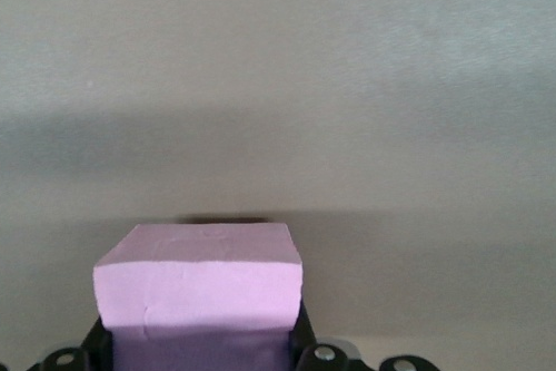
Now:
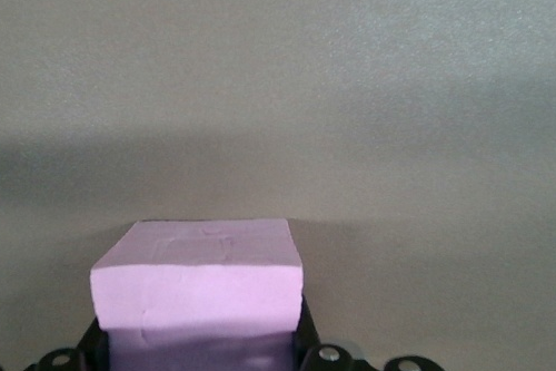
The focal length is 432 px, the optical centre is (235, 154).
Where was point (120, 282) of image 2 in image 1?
moved
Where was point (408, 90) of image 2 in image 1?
[343, 202]
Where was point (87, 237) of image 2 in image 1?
[64, 306]
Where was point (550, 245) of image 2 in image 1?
[465, 341]
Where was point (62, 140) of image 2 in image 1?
[45, 224]
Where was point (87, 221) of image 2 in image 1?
[65, 292]
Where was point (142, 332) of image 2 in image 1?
moved
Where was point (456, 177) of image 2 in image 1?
[383, 278]
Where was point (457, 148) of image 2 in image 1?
[385, 254]
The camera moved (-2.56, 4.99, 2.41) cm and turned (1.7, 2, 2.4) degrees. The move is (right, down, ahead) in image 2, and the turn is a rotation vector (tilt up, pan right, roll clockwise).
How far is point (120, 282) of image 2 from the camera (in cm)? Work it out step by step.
Same point in image 1: it moved, so can't triangulate
Estimated depth ≈ 11.4 cm
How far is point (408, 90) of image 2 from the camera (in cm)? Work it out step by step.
Same point in image 1: (343, 202)
Lens distortion: small
Without the rotation = (343, 202) rotated by (-1.7, -2, -2.4) degrees = (330, 210)
Parallax in y = 210 - 90 = 120 px
Pixels from centre = 210 - 154 = 56 px
Depth = (focal length * move down - pixels from centre * move ahead) / parallax = (432 * 4.99 - 56 * 2.41) / 120 = (2155.68 - 134.96) / 120 = 2020.72 / 120 = 16.8 cm
